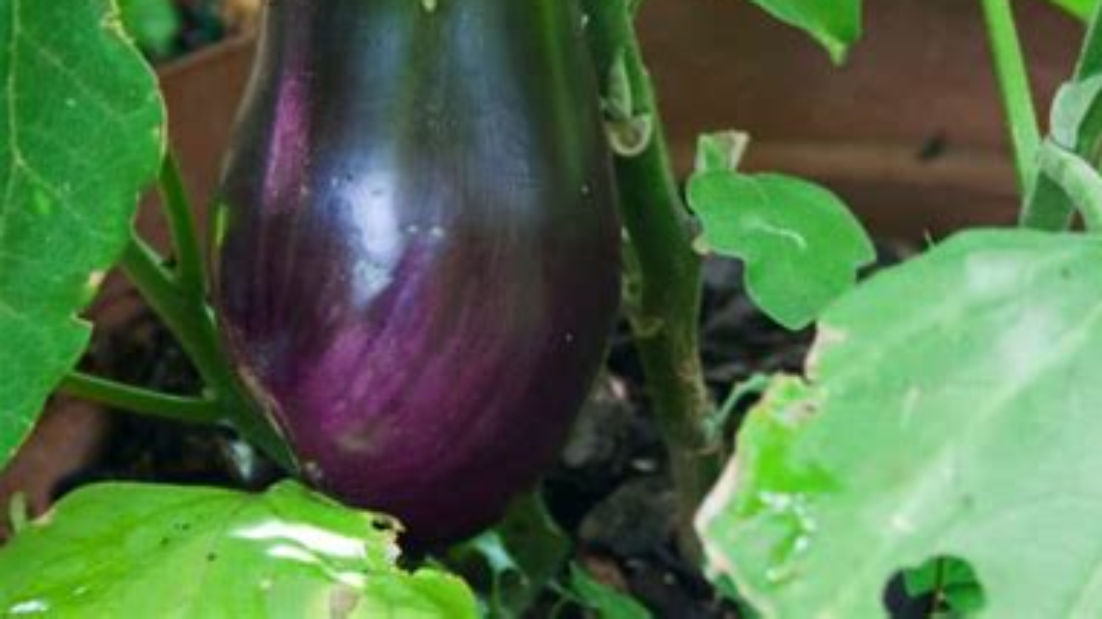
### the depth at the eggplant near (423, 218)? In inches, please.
approx. 30.3 in

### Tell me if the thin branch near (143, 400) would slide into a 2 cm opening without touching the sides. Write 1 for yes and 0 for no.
1

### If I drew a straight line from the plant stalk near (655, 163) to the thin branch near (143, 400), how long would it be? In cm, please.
approx. 15.0 cm

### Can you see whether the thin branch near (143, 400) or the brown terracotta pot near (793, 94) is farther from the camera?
the brown terracotta pot

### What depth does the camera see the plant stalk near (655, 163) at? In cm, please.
approx. 83.1 cm

